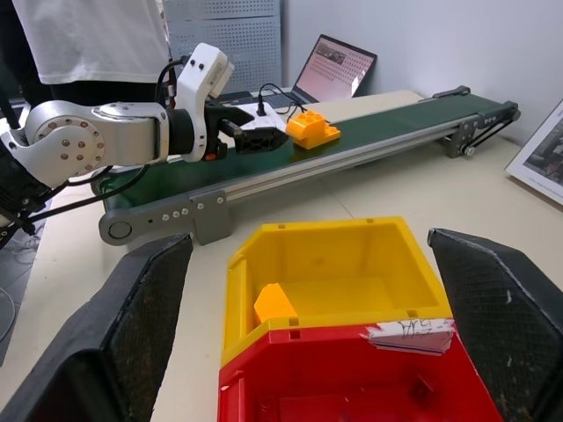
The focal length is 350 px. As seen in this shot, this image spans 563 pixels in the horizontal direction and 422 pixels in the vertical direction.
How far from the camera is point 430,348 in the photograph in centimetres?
24.1

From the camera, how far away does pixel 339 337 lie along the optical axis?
0.228 metres

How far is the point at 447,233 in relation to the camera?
94 mm

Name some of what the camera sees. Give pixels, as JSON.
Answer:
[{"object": "white shirt", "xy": [88, 35]}]

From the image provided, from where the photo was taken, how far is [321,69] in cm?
112.3

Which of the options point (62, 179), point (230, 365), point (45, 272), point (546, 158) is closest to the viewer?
point (230, 365)

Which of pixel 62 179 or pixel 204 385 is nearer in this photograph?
pixel 204 385

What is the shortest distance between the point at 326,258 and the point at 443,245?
0.259m

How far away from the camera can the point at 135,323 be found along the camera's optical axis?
0.061 m

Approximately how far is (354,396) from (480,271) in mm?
229

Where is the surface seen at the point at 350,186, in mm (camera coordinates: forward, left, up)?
(527, -110, 35)

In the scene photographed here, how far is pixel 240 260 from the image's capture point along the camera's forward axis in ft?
1.096

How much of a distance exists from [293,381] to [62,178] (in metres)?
0.278

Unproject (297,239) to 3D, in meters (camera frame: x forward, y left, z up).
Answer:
(0.336, -0.019, -0.029)

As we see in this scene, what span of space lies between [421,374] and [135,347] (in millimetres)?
254

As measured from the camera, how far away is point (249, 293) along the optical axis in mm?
306

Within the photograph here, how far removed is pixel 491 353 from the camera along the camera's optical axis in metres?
0.072

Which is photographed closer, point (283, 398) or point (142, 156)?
point (283, 398)
